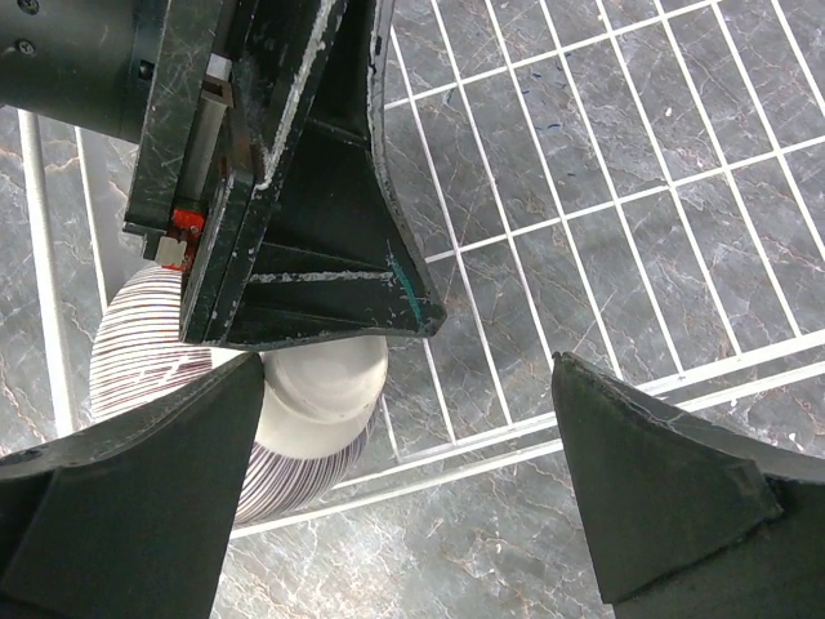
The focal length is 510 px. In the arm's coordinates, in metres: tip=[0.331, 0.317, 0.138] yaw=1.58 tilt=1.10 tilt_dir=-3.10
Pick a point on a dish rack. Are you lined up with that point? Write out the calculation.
Dish rack: at (400, 470)
Where the gripper would land if lowered straight down: (423, 390)
Gap right in the image ≈ -0.012 m
Gap up in the image ≈ -0.041 m
Image right, in the arm's axes = (cos(yaw), sin(yaw)) = (cos(1.58), sin(1.58)) = (-0.009, 1.000)
Image up, in the arm's axes = (-sin(yaw), cos(yaw)) = (-1.000, -0.009)
Move = gap right · image right + gap up · image up = -0.012 · (-0.009, 1.000) + (-0.041) · (-1.000, -0.009) = (0.041, -0.012) m
Target = tip + move = (0.331, 0.317) + (0.041, -0.012) = (0.372, 0.305) m
Distance to move = √(0.041² + (-0.012)²) = 0.043 m
Lined up (within 0.02 m)? 0.043 ≥ 0.02, so no
